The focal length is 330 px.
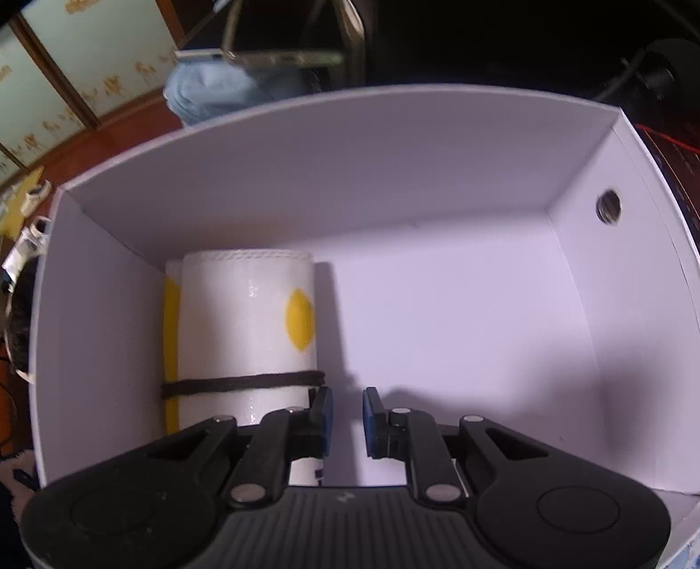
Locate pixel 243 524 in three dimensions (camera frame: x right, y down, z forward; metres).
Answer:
(-0.019, 0.041, 0.045)

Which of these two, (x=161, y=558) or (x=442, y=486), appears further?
(x=442, y=486)

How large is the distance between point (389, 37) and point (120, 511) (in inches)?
11.45

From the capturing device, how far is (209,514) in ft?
0.150

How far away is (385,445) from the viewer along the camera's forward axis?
8.9cm

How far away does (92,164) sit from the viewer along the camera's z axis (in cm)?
115.9

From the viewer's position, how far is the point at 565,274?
8.50 inches

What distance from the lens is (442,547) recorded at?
0.130 ft

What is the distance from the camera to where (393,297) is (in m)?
0.217

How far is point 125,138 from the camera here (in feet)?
3.925

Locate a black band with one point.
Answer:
(242, 383)

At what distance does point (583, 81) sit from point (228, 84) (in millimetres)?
289

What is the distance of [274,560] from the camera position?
3.7 cm

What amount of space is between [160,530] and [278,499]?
0.024 meters

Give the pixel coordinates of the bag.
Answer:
(246, 337)

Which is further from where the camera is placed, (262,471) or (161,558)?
(262,471)

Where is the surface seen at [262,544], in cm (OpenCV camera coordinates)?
(-1.4, 4.2, 4.0)

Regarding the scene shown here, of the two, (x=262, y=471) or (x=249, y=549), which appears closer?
(x=249, y=549)
